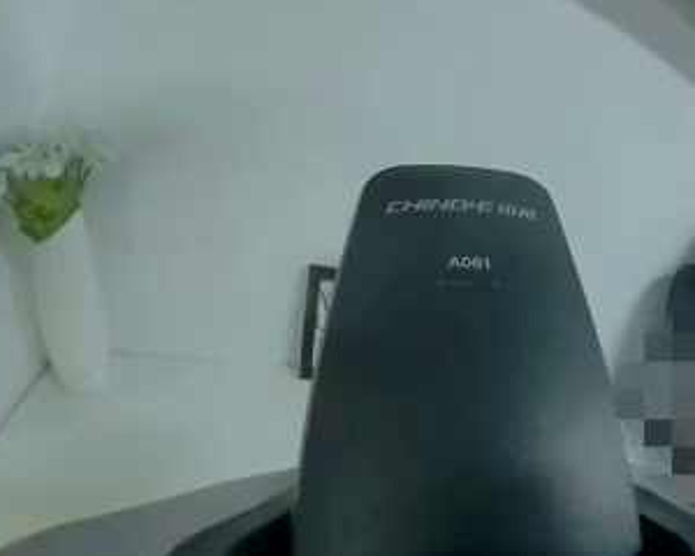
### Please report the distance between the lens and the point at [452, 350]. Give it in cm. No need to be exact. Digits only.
8

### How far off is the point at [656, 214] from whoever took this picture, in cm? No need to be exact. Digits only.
45

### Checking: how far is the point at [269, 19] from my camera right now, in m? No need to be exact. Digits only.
0.34

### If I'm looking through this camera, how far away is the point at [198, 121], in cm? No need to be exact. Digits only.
37

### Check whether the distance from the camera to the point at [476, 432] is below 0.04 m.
No.

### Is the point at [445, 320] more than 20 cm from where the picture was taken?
No.

